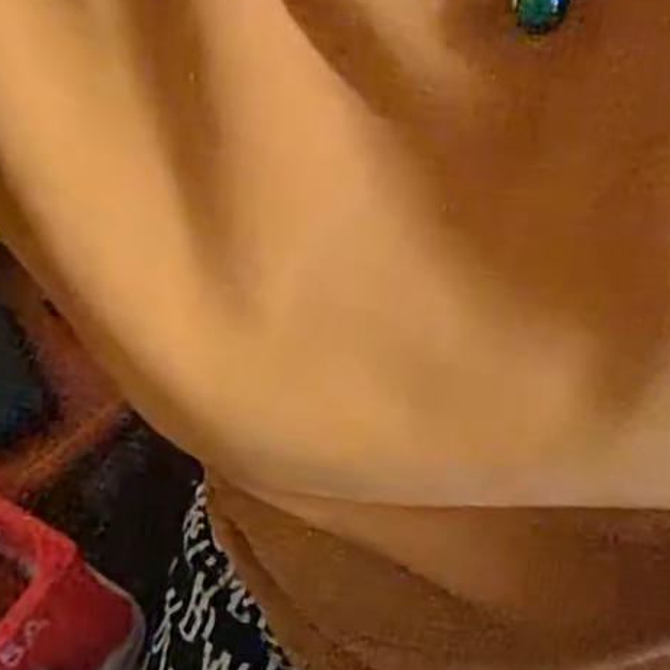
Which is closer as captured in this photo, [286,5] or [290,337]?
[286,5]

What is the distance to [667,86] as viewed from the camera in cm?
16.4

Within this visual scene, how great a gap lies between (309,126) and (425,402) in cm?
7.0

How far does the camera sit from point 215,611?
480 millimetres

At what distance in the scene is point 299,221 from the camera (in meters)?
0.204

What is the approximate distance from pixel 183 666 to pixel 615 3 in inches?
16.95

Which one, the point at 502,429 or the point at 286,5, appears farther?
the point at 502,429

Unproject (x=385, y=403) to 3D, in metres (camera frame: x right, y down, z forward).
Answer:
(0.013, 0.017, 0.216)

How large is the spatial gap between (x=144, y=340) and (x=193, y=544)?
328 mm

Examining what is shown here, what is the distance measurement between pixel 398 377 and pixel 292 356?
0.087 feet

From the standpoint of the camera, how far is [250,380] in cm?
21.5

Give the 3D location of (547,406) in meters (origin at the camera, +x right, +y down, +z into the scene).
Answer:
(0.051, 0.017, 0.202)

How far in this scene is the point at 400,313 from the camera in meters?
0.206

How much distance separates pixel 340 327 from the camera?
0.210m

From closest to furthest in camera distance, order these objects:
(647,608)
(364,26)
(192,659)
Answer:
(364,26)
(647,608)
(192,659)

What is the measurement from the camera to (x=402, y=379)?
0.212 metres

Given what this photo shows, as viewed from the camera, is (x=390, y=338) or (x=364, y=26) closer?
(x=364, y=26)

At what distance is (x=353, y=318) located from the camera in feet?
0.686

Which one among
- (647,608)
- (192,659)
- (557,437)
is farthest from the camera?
(192,659)

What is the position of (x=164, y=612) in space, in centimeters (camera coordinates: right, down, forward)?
(-10.3, 16.8, 51.7)

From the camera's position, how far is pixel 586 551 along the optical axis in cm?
30.4

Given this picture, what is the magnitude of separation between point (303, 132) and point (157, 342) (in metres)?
0.060
